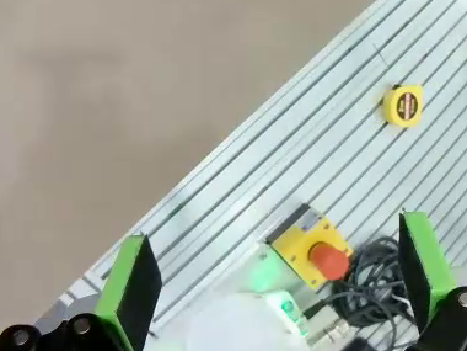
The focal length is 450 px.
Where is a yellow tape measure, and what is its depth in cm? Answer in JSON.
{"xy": [403, 106], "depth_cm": 61.4}
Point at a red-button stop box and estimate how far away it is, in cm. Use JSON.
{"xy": [312, 253], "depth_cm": 52.5}
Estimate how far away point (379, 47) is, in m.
0.612
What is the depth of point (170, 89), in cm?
36.9
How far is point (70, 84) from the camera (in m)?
0.335
